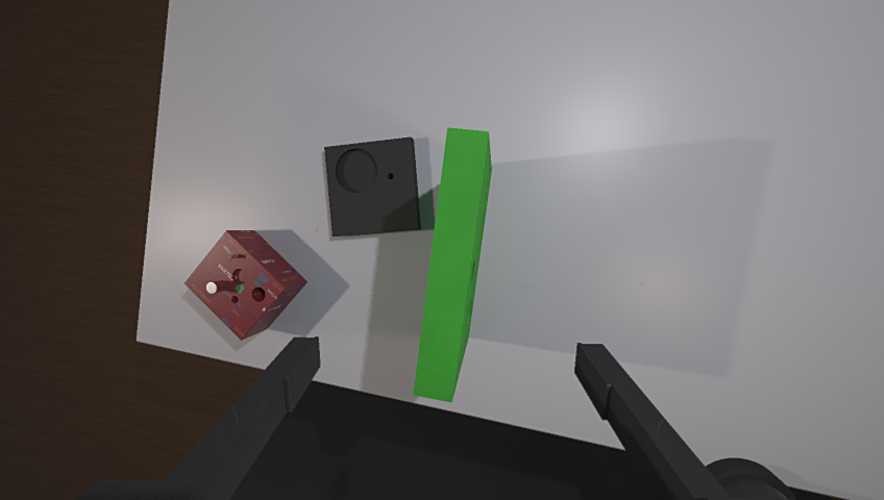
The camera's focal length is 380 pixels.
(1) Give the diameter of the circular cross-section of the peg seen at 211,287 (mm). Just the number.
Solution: 11
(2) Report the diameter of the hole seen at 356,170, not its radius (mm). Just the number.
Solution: 47
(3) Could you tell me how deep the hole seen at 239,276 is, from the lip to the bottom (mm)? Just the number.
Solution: 4
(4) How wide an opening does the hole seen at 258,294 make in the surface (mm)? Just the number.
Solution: 16
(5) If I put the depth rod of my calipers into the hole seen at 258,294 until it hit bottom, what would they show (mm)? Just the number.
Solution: 14
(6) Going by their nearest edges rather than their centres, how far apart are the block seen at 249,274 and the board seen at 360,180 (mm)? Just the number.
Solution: 62
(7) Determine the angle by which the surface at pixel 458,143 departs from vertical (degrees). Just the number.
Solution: 90
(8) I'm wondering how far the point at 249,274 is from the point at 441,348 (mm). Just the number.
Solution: 244
